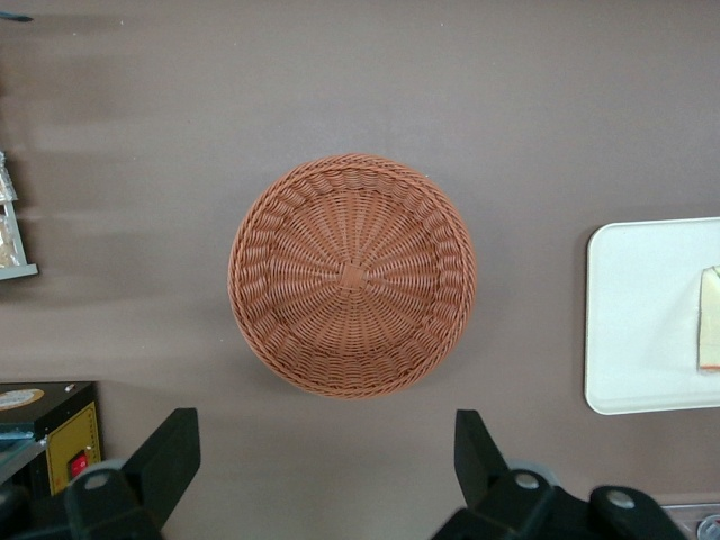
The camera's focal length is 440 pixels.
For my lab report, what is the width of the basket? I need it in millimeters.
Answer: 289
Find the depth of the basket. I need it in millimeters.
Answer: 556
